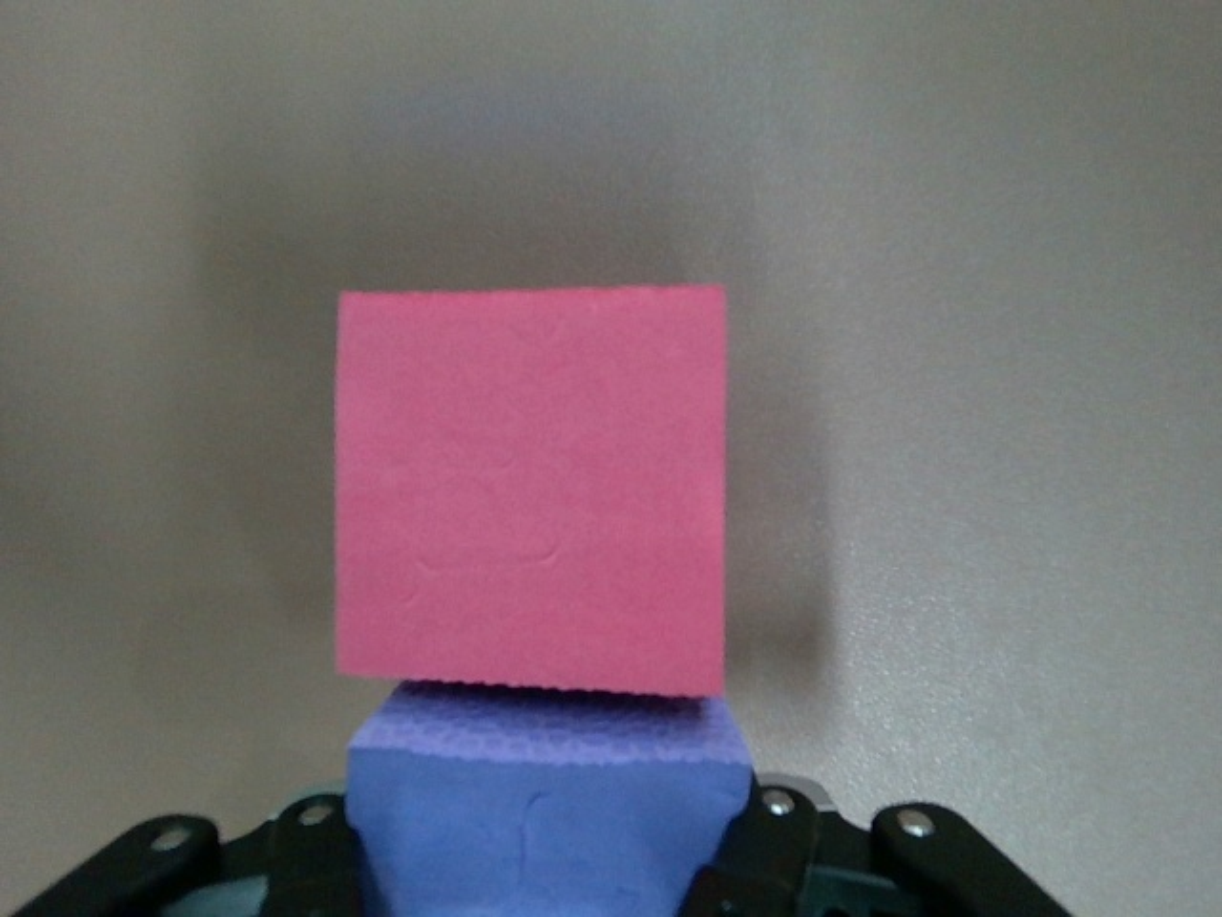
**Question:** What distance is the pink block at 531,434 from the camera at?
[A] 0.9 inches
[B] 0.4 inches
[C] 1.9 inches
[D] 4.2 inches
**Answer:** D

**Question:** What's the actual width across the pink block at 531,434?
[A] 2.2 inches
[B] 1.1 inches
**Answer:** A

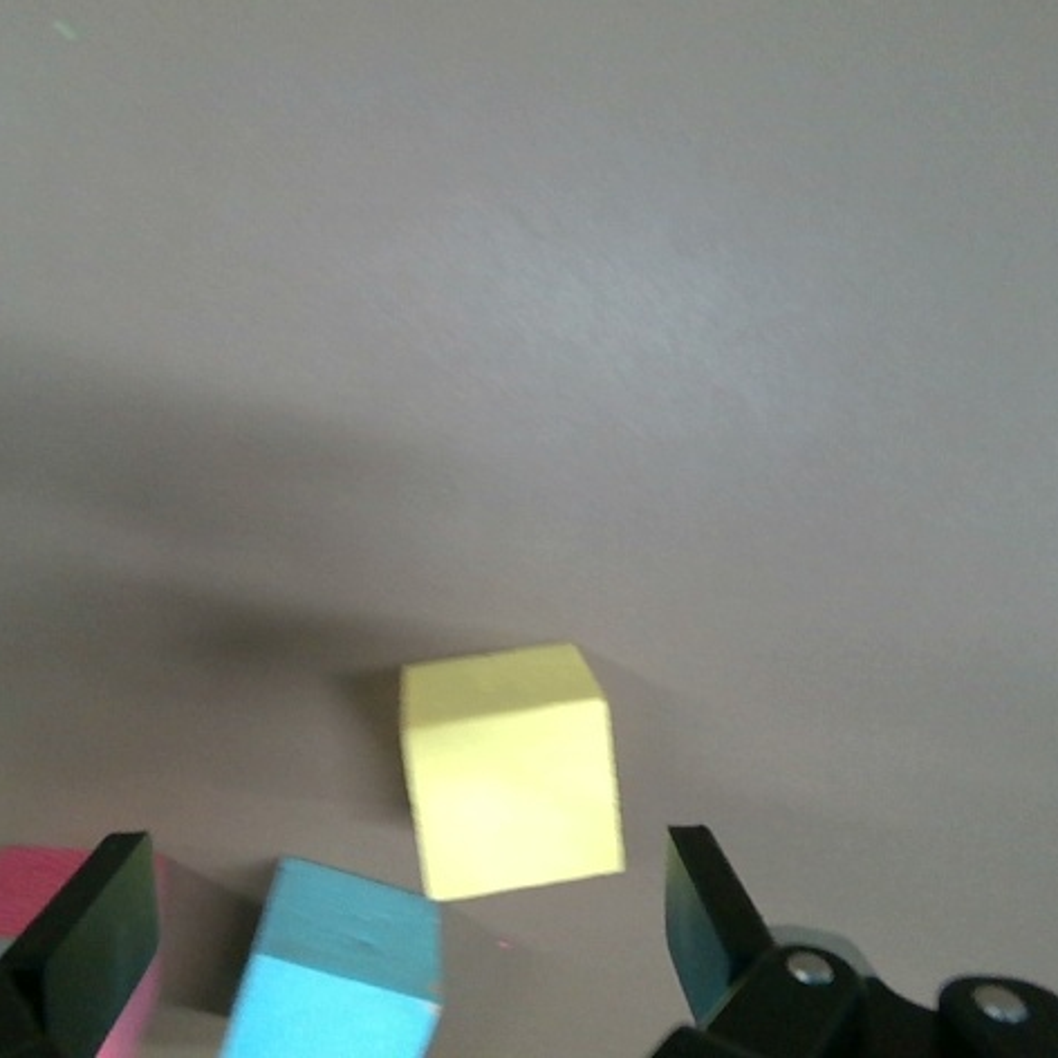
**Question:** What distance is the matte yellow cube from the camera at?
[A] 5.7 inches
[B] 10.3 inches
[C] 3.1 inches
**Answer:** B

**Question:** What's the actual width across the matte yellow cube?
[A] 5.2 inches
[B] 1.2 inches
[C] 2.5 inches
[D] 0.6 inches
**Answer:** C

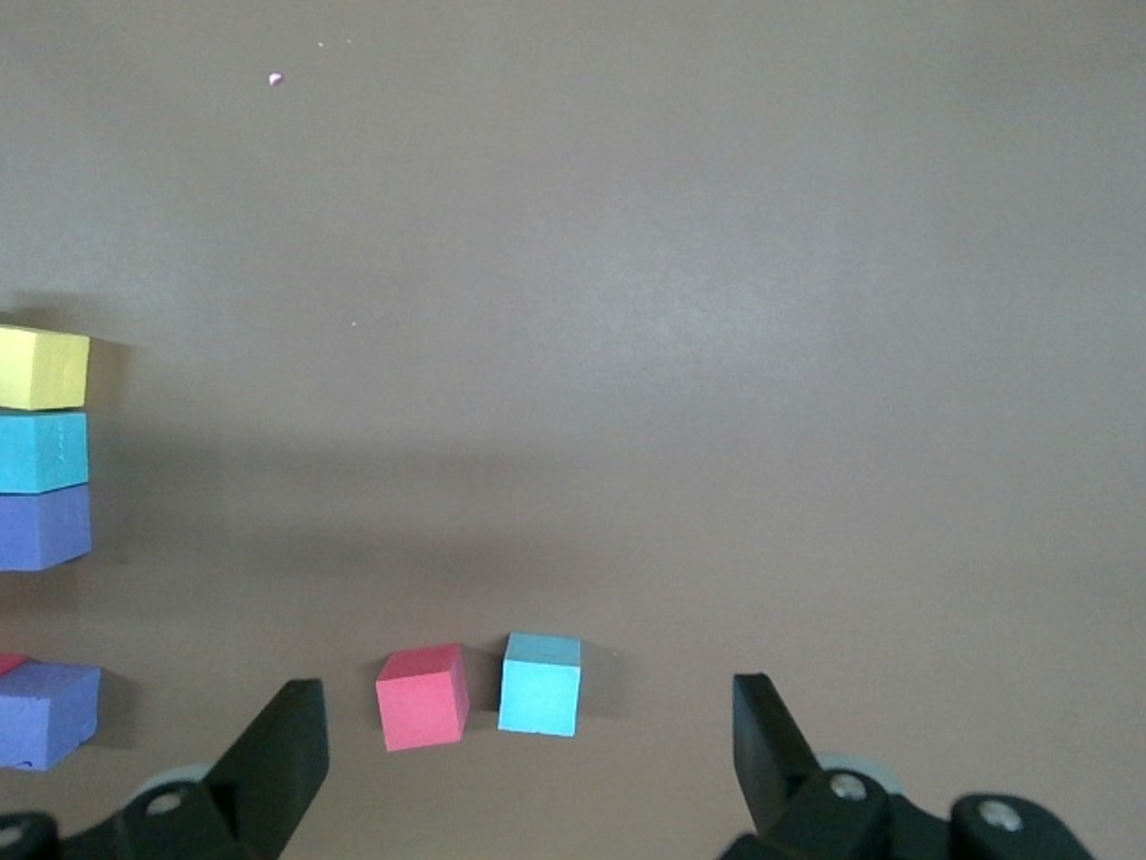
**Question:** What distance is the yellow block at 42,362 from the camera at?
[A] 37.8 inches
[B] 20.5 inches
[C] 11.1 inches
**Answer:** B

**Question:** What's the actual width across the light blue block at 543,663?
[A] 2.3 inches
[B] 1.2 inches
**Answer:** A

